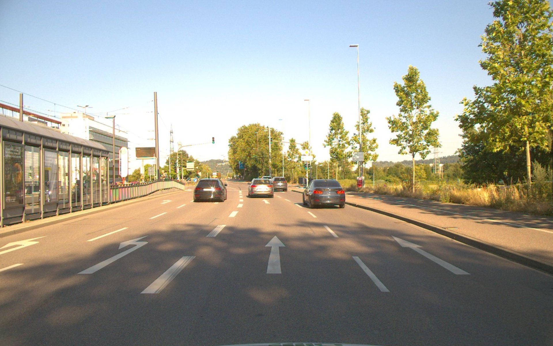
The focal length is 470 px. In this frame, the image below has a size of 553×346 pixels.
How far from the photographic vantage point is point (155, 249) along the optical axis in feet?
32.8

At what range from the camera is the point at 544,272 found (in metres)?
7.52

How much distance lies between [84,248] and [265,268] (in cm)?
472

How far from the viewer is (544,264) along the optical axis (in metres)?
7.91

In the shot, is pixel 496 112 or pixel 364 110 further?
pixel 364 110

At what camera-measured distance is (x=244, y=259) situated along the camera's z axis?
8.91m

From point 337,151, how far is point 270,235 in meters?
42.8

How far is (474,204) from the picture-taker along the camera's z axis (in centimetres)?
1984

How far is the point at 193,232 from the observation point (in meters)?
13.2

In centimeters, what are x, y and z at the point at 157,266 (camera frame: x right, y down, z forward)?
(-216, 161, 818)

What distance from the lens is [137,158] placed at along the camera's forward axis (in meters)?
39.5

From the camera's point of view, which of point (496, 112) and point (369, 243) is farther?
point (496, 112)

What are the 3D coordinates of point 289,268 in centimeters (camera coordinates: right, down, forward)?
(14, 160, 799)

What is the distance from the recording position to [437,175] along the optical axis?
48.0 metres

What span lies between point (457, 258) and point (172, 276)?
17.6 ft

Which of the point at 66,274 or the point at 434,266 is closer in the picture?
the point at 66,274

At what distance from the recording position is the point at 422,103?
31.3 meters

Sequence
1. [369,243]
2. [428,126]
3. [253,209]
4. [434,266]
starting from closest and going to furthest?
[434,266] < [369,243] < [253,209] < [428,126]

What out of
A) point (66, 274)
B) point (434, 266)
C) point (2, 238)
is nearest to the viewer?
point (66, 274)

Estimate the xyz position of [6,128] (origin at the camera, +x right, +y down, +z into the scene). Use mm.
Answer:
(-8005, -1149, 13538)

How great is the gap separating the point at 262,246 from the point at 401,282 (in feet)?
13.6

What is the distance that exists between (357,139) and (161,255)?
36762mm

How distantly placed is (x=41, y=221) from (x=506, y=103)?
16.9 m
